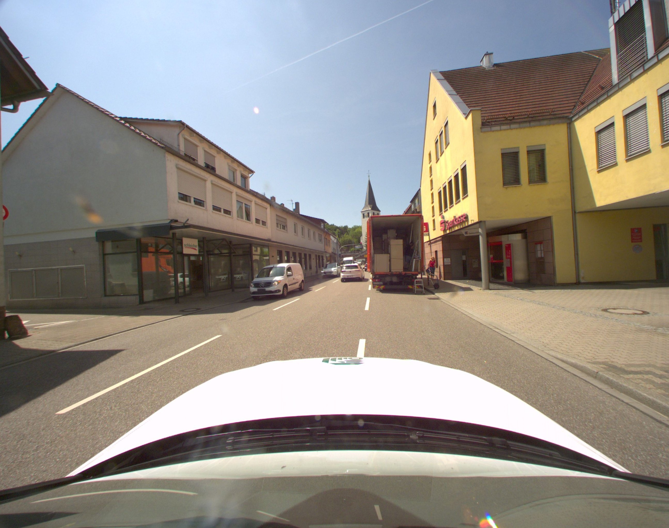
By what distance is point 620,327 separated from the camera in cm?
487

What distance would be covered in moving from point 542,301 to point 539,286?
12.9 ft

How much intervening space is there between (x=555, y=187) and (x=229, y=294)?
17015 mm

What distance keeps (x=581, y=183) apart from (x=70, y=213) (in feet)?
76.3

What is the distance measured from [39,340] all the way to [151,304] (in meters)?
5.74

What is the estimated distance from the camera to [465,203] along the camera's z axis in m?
12.6

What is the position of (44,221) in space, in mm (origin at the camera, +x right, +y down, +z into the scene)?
(-14708, -2001, 12489)

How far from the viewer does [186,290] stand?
1451 cm

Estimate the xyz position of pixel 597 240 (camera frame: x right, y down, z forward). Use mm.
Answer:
(10963, -942, 10638)

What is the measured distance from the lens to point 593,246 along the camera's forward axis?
1065cm

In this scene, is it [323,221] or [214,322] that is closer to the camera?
[214,322]

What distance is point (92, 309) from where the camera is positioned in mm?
11387

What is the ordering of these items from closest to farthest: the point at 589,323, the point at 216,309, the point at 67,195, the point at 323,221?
1. the point at 589,323
2. the point at 216,309
3. the point at 67,195
4. the point at 323,221

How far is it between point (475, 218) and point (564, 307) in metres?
5.65

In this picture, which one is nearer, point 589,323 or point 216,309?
point 589,323

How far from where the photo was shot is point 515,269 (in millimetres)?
12923

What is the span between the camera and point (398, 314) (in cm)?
735

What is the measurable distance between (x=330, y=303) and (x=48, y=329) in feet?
27.2

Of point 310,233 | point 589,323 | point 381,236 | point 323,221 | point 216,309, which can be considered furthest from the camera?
point 323,221

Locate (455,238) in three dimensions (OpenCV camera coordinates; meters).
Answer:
(7.84, -1.63, 16.88)

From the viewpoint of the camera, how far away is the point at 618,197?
8970mm

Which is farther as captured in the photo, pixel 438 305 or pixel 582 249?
pixel 582 249

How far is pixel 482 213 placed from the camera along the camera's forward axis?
1118 cm
